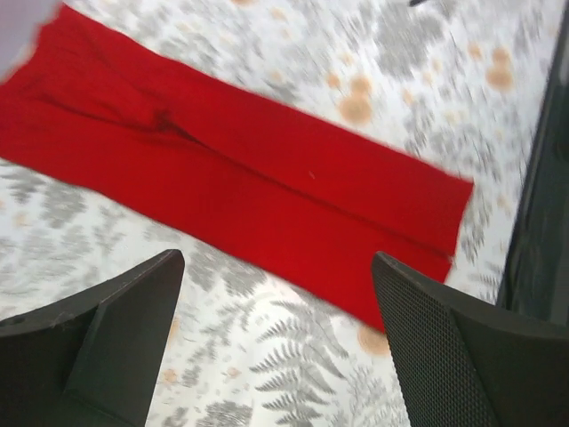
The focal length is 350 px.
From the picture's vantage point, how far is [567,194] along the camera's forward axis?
0.439 metres

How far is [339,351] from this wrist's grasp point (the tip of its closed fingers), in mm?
266

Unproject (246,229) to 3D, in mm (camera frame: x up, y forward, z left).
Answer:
(-15, 413, 36)

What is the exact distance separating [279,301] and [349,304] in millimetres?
78

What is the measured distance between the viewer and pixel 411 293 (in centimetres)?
10.4

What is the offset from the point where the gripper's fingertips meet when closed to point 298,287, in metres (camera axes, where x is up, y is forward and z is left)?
(-0.062, 0.245, -0.025)

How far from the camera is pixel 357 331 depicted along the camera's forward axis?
1.248 feet

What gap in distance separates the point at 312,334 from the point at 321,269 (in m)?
0.071

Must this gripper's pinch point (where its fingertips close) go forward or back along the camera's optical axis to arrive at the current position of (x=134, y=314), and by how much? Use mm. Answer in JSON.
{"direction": "back", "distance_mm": 47}

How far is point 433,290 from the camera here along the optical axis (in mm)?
98

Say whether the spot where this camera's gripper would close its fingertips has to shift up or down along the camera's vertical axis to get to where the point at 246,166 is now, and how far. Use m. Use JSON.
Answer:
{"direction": "up", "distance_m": 0.080}

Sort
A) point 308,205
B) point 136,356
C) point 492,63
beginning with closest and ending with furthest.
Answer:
point 136,356
point 308,205
point 492,63

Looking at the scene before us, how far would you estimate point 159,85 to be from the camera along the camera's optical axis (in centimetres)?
46.7

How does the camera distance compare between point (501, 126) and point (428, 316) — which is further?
point (501, 126)

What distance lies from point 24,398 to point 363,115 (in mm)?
471

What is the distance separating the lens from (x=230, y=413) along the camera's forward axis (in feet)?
1.157

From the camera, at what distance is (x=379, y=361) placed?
14.60 inches

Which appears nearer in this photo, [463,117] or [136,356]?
[136,356]

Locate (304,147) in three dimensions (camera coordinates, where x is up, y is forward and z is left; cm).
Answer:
(8.9, 44.7, -3.5)

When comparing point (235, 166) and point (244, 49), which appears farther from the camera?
point (244, 49)

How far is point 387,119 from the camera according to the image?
1.539 feet

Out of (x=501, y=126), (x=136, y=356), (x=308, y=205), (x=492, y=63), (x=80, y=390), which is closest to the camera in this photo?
(x=80, y=390)

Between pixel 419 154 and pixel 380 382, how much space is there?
28.2 centimetres

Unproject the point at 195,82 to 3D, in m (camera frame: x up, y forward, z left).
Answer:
(0.183, 0.474, 0.112)

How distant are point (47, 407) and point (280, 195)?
1.206 ft

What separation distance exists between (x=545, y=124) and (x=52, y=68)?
0.683m

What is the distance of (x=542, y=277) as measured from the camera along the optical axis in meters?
0.403
